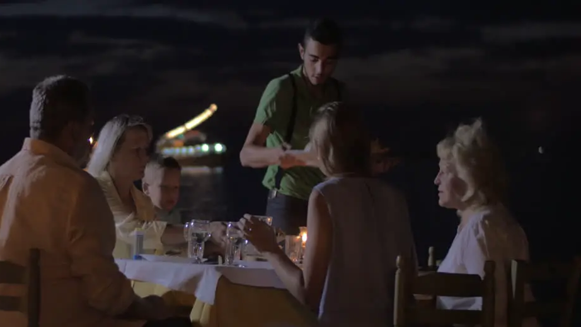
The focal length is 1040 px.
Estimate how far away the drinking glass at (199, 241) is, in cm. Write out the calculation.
Opposite edges: (199, 220), (199, 263)
Real size ≈ 15.4 cm
Apparent size = 263 - 220 = 43 px
Distance = focal length · real size / apparent size = 1040 · 15.4 / 43 = 372.5 cm
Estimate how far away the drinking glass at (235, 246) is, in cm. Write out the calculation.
Opposite edges: (234, 221), (234, 265)
Real size ≈ 15.7 cm
Apparent size = 265 - 221 = 44 px
Distance = focal length · real size / apparent size = 1040 · 15.7 / 44 = 371.1 cm
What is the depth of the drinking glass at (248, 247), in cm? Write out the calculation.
Opposite edges: (260, 215), (251, 260)
Real size ≈ 16.9 cm
Apparent size = √((260 - 251)² + (260 - 215)²) = 46 px
Distance = focal length · real size / apparent size = 1040 · 16.9 / 46 = 382.1 cm
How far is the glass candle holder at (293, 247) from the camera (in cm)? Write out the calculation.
Opposite edges: (295, 235), (295, 263)
Real size ≈ 10.7 cm
Apparent size = 263 - 235 = 28 px
Distance = focal length · real size / apparent size = 1040 · 10.7 / 28 = 397.4 cm
